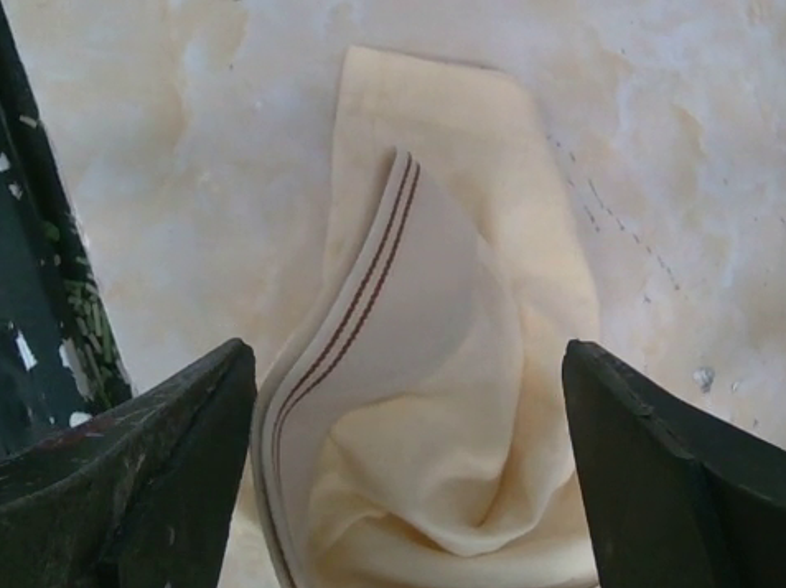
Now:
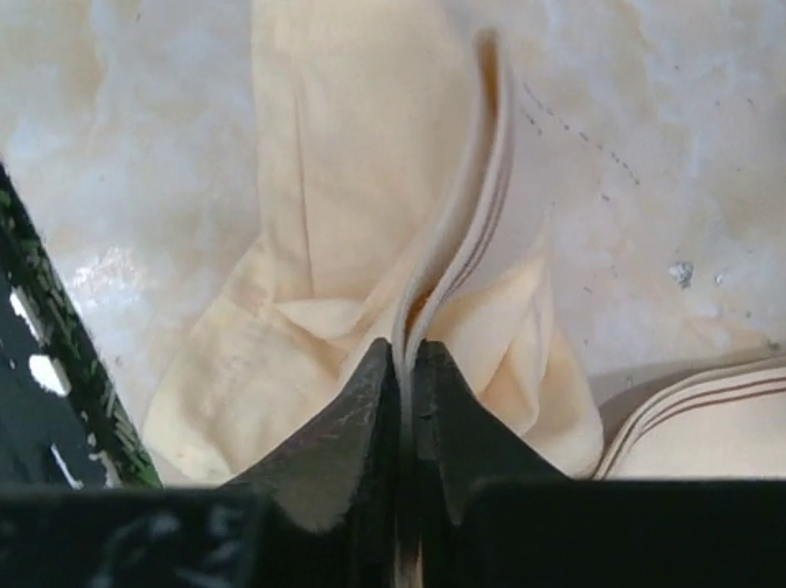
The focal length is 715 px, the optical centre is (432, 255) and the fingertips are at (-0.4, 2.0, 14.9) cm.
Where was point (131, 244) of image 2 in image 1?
[191, 303]
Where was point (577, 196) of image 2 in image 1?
[623, 296]
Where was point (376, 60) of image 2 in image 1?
[461, 142]
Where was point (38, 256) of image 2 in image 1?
[82, 298]
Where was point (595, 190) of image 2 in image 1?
[639, 291]
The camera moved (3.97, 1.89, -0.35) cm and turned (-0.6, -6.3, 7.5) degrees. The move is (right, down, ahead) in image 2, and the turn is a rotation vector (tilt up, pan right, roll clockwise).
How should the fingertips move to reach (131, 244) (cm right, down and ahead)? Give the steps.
In image 1: (191, 303)
Lens distortion: small
Without the rotation = (191, 303) rotated by (0.6, 6.3, -7.5) degrees = (283, 319)
Parallax in x = 283 - 131 = 152 px
Pixels from centre = 283 - 432 = -149 px
Depth = (focal length * move right - pixels from centre * move ahead) / parallax = (715 * 3.97 - (-149) * (-0.35)) / 152 = (2838.55 - 52.15) / 152 = 2786.4 / 152 = 18.3 cm
Right of the camera = (x - centre x) * depth / focal length = (131 - 432) * 18.3 / 715 = -7.7 cm
Down from the camera = (y - centre y) * depth / focal length = (244 - 255) * 18.3 / 715 = -0.3 cm
Offset = (right, down, depth) - fingertips = (-7.7, -0.3, 18.3) - (-0.4, 2.0, 14.9) = (-7.3, -2.3, 3.4) cm
Is that point where the fingertips would close? no
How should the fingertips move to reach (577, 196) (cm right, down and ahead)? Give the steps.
In image 1: (623, 296)
Lens distortion: small
Without the rotation = (623, 296) rotated by (0.6, 6.3, -7.5) degrees = (713, 258)
Parallax in x = 713 - 577 = 136 px
Pixels from centre = 713 - 432 = 281 px
Depth = (focal length * move right - pixels from centre * move ahead) / parallax = (715 * 3.97 - 281 * (-0.35)) / 136 = (2838.55 - (-98.35)) / 136 = 2936.9 / 136 = 21.6 cm
Right of the camera = (x - centre x) * depth / focal length = (577 - 432) * 21.6 / 715 = 4.4 cm
Down from the camera = (y - centre y) * depth / focal length = (196 - 255) * 21.6 / 715 = -1.8 cm
Offset = (right, down, depth) - fingertips = (4.4, -1.8, 21.6) - (-0.4, 2.0, 14.9) = (4.8, -3.8, 6.7) cm
Is that point where the fingertips would close? no
